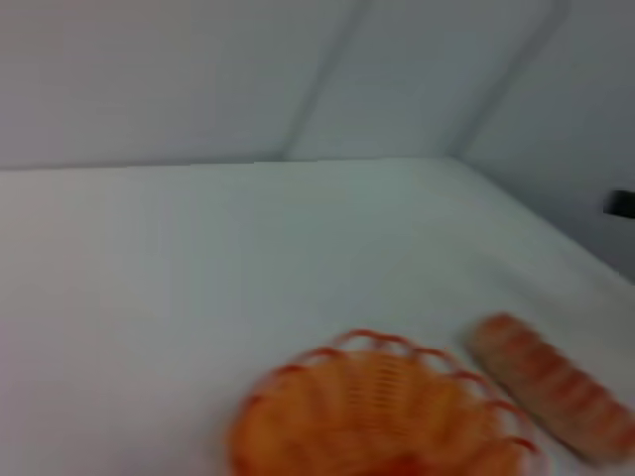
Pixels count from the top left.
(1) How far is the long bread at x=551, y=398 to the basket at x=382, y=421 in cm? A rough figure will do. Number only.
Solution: 14
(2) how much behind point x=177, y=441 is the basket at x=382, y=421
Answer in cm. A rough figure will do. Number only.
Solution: 5
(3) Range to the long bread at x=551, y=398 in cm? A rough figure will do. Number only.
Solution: 41
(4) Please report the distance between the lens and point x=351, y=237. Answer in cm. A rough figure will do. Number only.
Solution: 56
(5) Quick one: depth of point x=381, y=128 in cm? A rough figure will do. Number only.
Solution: 72
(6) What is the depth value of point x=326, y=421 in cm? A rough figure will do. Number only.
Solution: 33
